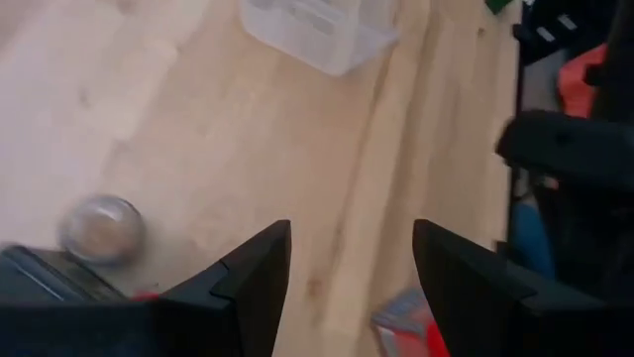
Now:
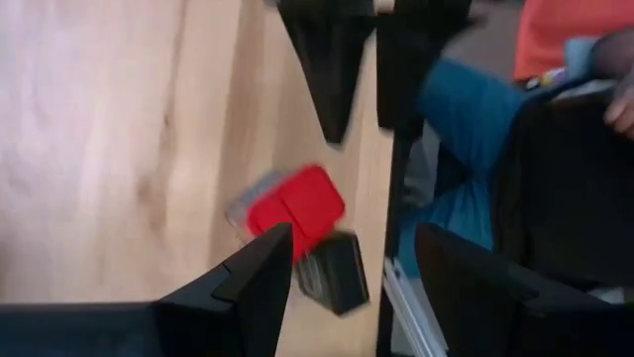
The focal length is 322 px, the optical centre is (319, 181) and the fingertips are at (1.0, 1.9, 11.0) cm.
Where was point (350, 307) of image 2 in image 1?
out of view
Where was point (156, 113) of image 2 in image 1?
[332, 222]
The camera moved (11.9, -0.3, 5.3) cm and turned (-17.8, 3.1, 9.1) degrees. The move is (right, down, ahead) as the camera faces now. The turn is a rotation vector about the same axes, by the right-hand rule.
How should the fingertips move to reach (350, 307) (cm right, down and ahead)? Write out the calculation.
In image 1: out of view, so can't triangulate
Depth by eye: about 23.2 cm
Right of the camera = (x - centre x) * depth / focal length = (350 - 319) * 23.2 / 322 = 2.2 cm
Down from the camera = (y - centre y) * depth / focal length = (307 - 181) * 23.2 / 322 = 9.1 cm
Offset = (right, down, depth) - fingertips = (2.2, 9.1, 23.2) - (1.0, 1.9, 11.0) = (1.2, 7.2, 12.2) cm
Between the fingers? no
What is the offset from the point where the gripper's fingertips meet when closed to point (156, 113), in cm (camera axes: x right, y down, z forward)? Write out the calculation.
In image 1: (332, 222)
Lens distortion: small
With the camera's turn undone = (332, 222) rotated by (17.8, -3.1, -9.1) degrees = (313, 120)
Shift in x = 313 - 156 = 157 px
Pixels from centre = 313 - 319 = -6 px
Depth = (focal length * move right - pixels from centre * move ahead) / shift = (322 * 11.9 - (-6) * 5.3) / 157 = (3831.8 - (-31.8)) / 157 = 3863.6 / 157 = 24.6 cm
Right of the camera: about -12.6 cm
Down from the camera: about -5.3 cm
Offset = (right, down, depth) - fingertips = (-12.6, -5.3, 24.6) - (1.0, 1.9, 11.0) = (-13.6, -7.2, 13.6) cm
Between the fingers? no
